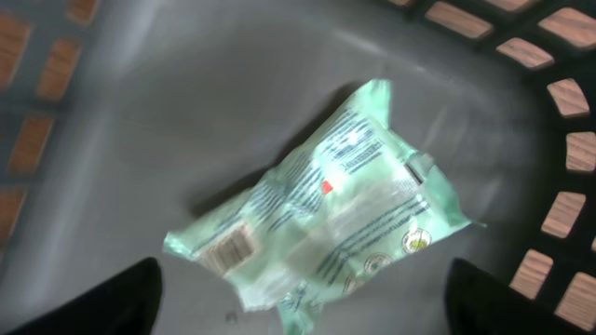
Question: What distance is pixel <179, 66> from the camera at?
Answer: About 6.2 in.

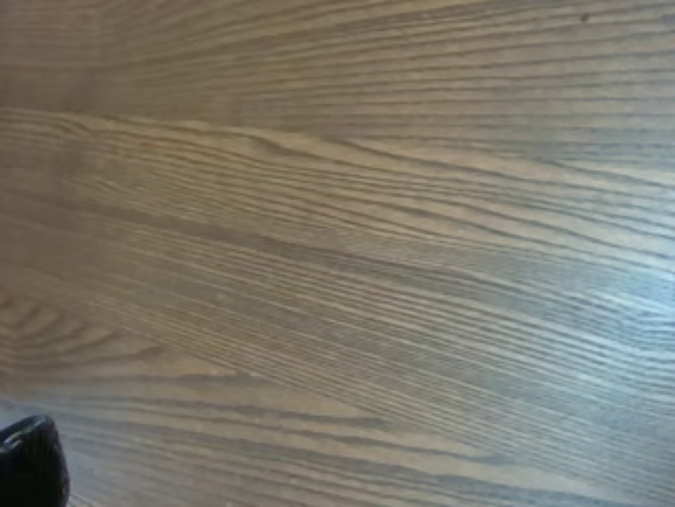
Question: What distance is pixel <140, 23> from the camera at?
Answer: About 22.0 in.

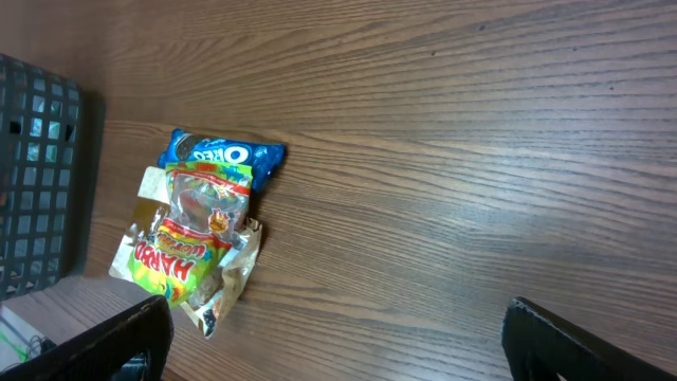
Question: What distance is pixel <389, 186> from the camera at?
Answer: About 13.4 in.

